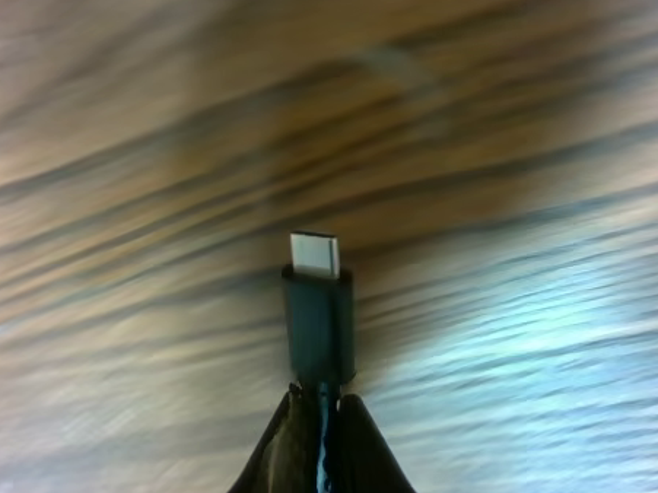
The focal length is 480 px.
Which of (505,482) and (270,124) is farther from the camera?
(505,482)

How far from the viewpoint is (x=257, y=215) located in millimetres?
86

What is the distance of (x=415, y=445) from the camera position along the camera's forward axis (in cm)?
10.7

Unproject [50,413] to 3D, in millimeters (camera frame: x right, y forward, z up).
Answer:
(-73, 124, -44)

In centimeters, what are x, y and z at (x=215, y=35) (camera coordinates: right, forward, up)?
(-1.8, 7.3, 3.3)

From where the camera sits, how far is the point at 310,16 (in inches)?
2.74

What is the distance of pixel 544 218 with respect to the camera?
78mm

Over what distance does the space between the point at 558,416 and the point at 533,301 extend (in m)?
0.03

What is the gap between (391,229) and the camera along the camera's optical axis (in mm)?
83

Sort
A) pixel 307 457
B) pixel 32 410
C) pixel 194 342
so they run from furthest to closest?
pixel 32 410 → pixel 194 342 → pixel 307 457

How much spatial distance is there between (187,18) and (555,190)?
2.51 inches

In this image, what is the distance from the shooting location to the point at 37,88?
8.2 centimetres

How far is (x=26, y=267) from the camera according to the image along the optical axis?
10.2 cm

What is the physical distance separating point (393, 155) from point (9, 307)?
0.09m

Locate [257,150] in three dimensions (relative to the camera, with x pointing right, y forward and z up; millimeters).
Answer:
(-12, 81, 16)

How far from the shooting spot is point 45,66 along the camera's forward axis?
80mm

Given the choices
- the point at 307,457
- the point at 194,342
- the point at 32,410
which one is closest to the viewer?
the point at 307,457

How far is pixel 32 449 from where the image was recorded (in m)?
0.13

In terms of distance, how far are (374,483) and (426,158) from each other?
4.8cm

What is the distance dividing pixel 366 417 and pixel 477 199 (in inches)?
1.63

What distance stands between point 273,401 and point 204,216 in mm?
47
